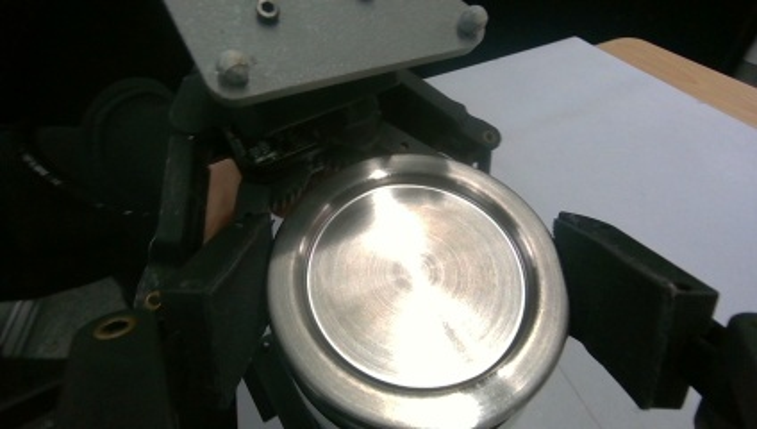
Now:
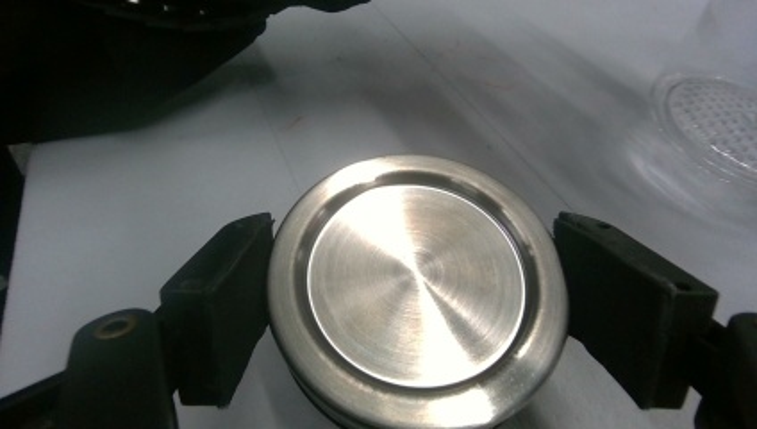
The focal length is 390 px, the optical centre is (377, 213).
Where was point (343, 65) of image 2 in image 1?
hidden
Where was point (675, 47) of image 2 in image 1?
[654, 235]
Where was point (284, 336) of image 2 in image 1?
on the gripper
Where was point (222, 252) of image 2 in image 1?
on the gripper
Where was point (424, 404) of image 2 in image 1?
moved
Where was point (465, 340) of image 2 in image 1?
moved
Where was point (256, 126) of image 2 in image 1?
hidden
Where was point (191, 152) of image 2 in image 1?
hidden
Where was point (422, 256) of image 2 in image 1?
moved
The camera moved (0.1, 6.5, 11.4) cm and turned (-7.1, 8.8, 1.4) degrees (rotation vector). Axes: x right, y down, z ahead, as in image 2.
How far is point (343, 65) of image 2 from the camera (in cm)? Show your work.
Same point in image 1: hidden, so can't triangulate
Depth by eye ≈ 21.0 cm
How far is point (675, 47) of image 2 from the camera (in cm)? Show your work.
Same point in image 1: (654, 235)
Lens distortion: small
Without the rotation = (654, 235) rotated by (7.1, -8.8, -1.4) degrees = (572, 181)
Disparity in y = 181 - 47 = 134 px
Pixels from centre = 181 - 213 = -32 px
Depth = (focal length * move down - pixels from centre * move ahead) / disparity = (390 * 6.5 - (-32) * 11.4) / 134 = (2535 - (-364.8)) / 134 = 2899.8 / 134 = 21.6 cm
